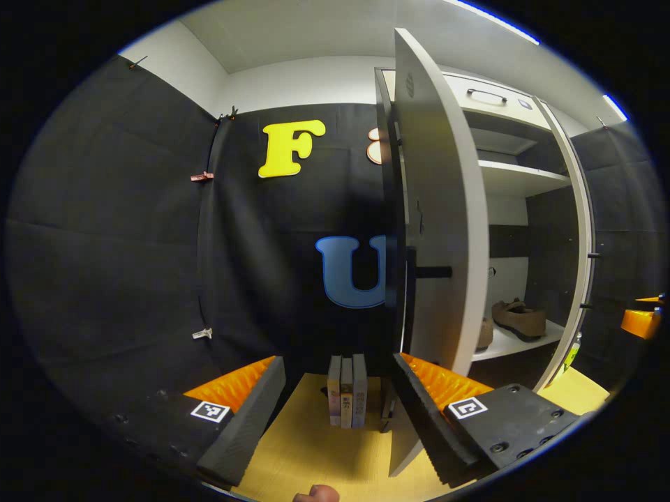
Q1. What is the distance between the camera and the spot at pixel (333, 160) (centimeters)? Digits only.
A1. 86.9

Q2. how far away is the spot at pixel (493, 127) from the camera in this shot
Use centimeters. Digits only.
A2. 41.0

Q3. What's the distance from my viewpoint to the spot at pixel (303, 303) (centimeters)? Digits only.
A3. 88.0

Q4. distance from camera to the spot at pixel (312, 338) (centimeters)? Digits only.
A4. 88.1

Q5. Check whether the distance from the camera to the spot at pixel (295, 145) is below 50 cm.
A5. No.

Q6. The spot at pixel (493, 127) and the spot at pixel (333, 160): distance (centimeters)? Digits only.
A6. 64.6

